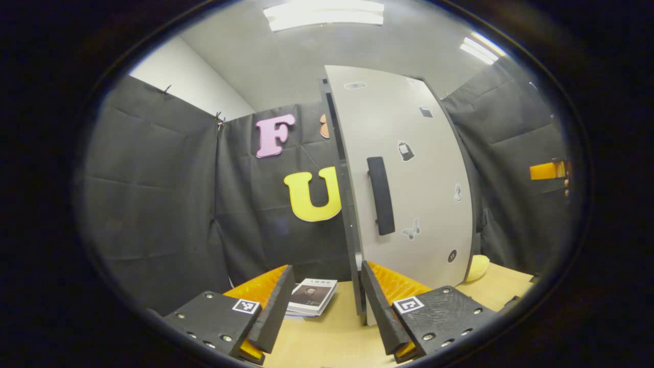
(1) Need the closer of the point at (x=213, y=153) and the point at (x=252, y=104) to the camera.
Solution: The point at (x=213, y=153).
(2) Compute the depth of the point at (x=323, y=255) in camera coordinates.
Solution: 36 inches.
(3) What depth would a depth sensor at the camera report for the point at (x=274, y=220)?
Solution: 37 inches.
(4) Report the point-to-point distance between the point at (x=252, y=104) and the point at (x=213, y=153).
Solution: 82 inches.
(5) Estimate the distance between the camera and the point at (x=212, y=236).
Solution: 32 inches.
